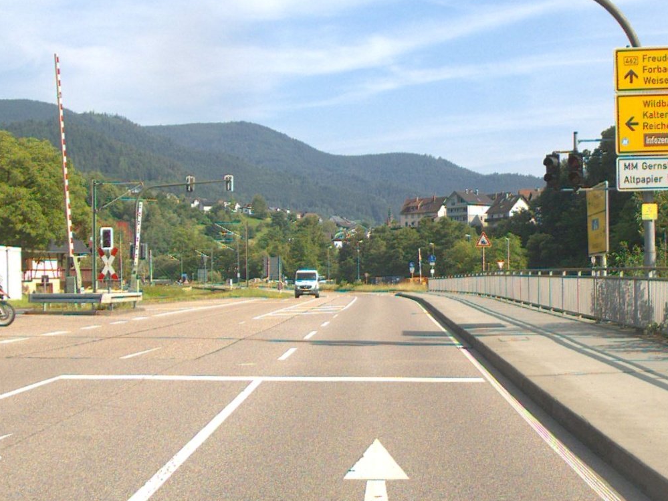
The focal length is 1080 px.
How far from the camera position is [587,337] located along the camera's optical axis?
19.9 meters

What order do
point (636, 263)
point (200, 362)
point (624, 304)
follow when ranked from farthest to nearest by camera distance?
point (636, 263), point (624, 304), point (200, 362)

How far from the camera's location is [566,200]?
2063 centimetres

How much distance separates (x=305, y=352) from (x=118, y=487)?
41.9ft

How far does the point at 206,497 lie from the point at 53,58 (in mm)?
34384

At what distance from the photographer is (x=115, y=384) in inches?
583

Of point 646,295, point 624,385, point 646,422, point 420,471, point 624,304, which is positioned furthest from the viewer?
point 624,304

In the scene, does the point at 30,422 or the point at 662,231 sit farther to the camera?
the point at 662,231

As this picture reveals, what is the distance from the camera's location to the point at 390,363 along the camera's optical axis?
17848 mm

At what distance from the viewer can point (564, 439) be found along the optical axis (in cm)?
987

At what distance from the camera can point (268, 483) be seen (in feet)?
26.2

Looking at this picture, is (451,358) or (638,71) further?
(638,71)

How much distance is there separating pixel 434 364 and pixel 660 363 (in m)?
4.35

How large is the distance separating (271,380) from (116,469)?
663 cm

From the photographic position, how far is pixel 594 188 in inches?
963

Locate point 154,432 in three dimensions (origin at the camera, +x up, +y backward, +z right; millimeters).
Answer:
(-1672, -10476, -1735)

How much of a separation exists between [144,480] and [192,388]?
614 centimetres

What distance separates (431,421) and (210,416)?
236cm

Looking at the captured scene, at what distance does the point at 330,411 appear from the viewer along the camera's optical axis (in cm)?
1196

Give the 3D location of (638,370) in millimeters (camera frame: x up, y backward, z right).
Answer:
(-1481, -13772, 3933)

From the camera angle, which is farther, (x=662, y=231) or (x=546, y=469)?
(x=662, y=231)

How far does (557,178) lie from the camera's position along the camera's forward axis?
20.3 metres

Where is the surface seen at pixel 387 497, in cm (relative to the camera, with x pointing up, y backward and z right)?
(-162, -737, 37)
